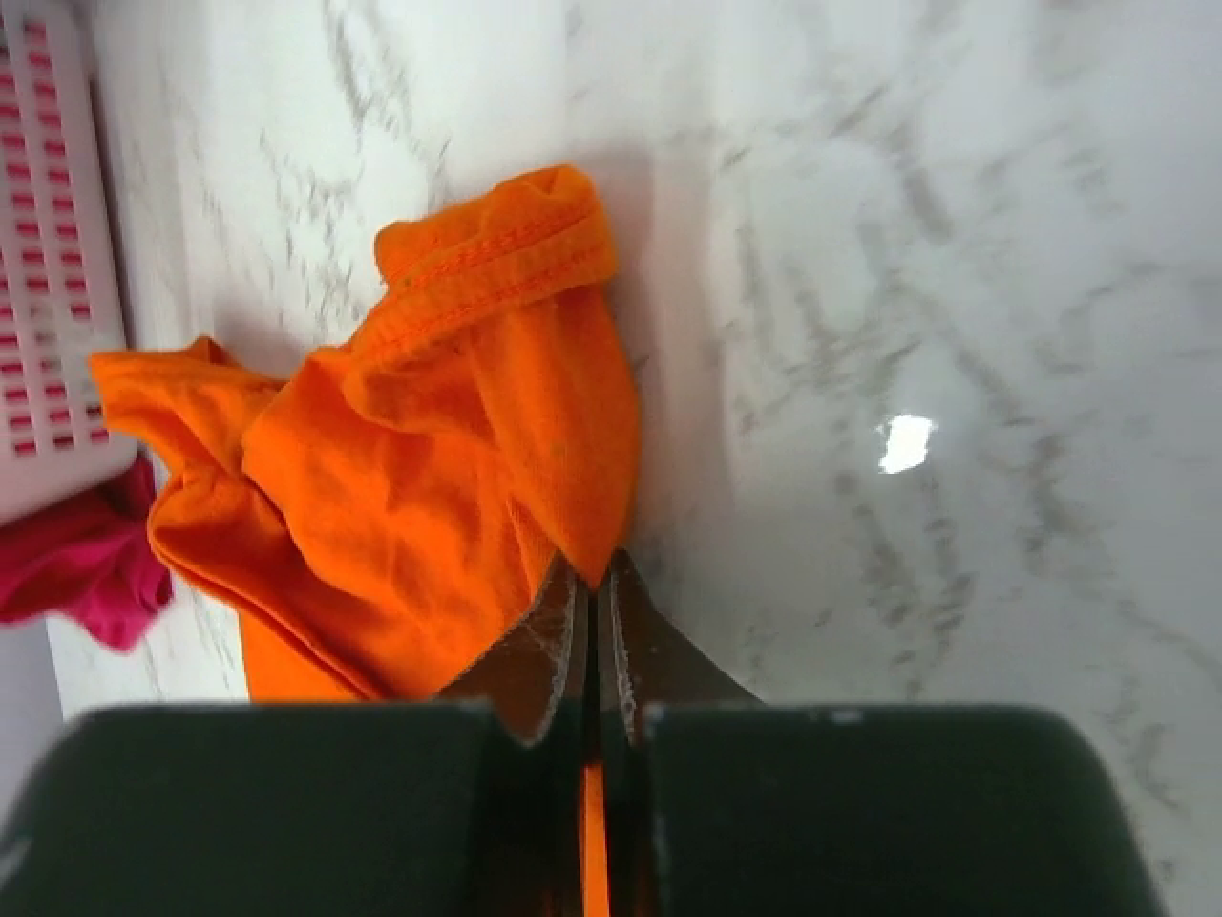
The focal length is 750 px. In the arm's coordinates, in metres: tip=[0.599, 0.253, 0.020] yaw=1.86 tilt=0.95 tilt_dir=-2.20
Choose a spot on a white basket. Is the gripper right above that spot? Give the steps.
White basket: at (62, 314)
Going straight down, the gripper lands at: (614, 558)
Offset right in the image ≈ -0.269 m
Offset up in the image ≈ 0.056 m
Image right, in the arm's axes = (cos(yaw), sin(yaw)) = (cos(1.86), sin(1.86)) = (-0.285, 0.958)
Image up, in the arm's axes = (-sin(yaw), cos(yaw)) = (-0.958, -0.285)
Move = offset right × image right + offset up × image up = -0.269 × (-0.285, 0.958) + 0.056 × (-0.958, -0.285) = (0.023, -0.274) m
Goal = tip + move = (0.599, 0.253) + (0.023, -0.274) = (0.622, -0.021) m
Length of the move = √(0.023² + (-0.274)²) = 0.275 m
Lined up (within 0.02 m)? 0.275 ≥ 0.02, so no
